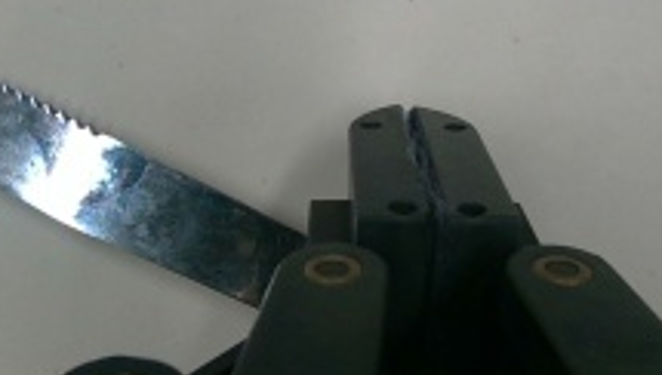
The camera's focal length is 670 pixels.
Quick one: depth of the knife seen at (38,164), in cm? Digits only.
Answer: 11.0
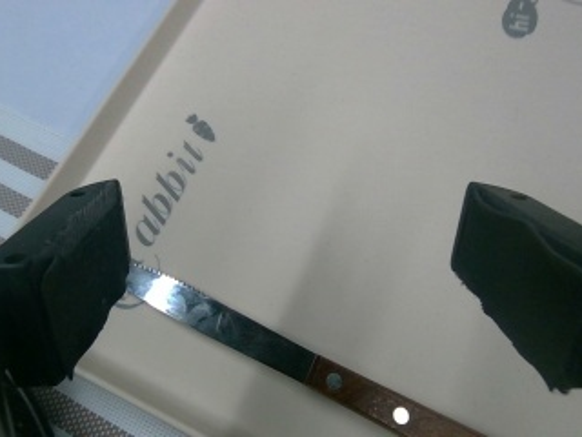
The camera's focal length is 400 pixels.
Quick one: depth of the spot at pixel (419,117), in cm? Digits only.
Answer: 21.1
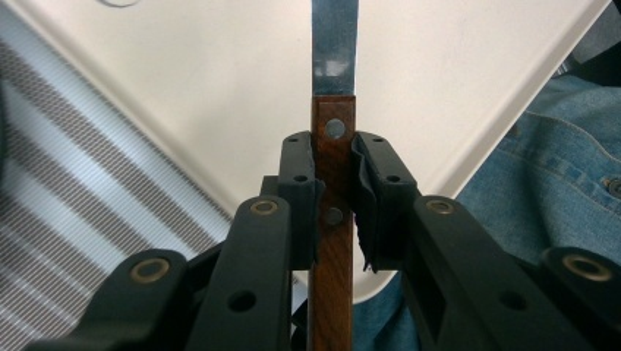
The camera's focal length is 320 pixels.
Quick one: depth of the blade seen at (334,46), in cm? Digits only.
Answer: 9.1
